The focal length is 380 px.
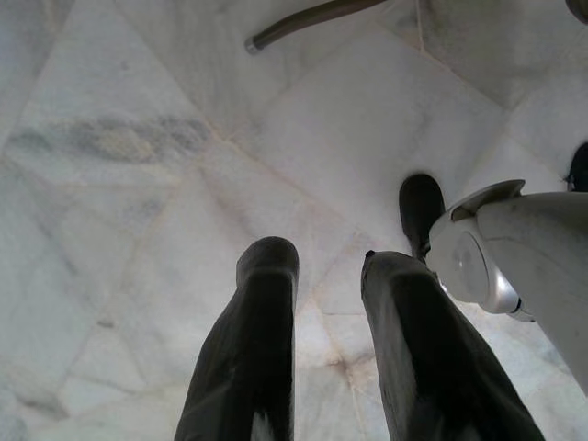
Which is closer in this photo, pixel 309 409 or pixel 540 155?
pixel 540 155

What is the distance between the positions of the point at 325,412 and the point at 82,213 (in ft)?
1.972

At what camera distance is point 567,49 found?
0.578 m

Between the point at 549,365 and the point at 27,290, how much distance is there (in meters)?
0.997

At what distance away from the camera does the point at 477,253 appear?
291 millimetres

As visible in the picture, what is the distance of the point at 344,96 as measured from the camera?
62.5 centimetres

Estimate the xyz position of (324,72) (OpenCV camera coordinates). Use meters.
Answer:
(0.045, -0.246, 0.621)

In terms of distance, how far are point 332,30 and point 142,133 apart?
1.225ft

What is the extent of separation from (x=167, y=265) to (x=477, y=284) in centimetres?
56.6

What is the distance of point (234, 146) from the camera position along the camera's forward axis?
25.89 inches

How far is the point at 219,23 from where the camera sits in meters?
0.627

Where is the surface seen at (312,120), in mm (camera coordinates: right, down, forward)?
(26, -169, 636)

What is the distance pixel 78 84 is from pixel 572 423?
107.2 cm

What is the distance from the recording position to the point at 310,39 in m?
0.614

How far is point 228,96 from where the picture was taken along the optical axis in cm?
64.6

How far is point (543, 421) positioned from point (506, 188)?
61.9 cm

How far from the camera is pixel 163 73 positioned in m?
0.651

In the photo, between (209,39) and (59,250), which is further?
(59,250)

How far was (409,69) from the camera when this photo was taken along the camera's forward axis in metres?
0.608

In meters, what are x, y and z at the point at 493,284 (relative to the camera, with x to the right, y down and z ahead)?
(0.143, 0.047, 0.273)
